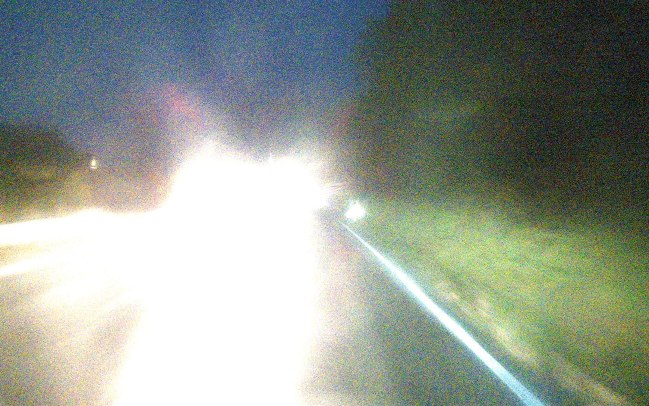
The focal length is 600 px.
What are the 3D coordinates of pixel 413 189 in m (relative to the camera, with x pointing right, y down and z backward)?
(4.53, -0.68, -30.44)

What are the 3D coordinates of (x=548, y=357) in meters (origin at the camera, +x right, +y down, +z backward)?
(2.14, 1.40, -5.73)

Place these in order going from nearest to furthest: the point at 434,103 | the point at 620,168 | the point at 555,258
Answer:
1. the point at 555,258
2. the point at 620,168
3. the point at 434,103

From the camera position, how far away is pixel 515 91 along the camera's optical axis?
665 inches

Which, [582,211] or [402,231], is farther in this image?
[402,231]

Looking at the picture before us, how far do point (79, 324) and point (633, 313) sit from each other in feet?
20.7

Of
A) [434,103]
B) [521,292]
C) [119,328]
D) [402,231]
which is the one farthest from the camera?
[434,103]

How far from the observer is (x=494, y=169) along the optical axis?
855 inches

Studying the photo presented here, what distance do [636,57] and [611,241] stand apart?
151 inches

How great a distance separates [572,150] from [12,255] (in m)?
13.7

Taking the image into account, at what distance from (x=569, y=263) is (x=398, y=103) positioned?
19524mm

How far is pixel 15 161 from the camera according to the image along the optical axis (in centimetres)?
1473

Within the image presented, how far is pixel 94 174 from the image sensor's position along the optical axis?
2014 cm

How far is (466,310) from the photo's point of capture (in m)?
8.21

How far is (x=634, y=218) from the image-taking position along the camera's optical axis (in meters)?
9.43

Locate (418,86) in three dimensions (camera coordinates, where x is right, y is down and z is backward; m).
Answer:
(4.56, -5.36, -29.05)

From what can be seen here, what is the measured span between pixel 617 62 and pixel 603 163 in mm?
2020

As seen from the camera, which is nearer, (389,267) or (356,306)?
(356,306)

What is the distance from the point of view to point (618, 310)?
689cm

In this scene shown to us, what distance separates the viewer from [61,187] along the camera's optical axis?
692 inches

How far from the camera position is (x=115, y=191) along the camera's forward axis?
22.3m

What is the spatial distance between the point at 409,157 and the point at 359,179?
96.5 ft

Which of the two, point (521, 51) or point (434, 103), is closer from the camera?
point (521, 51)
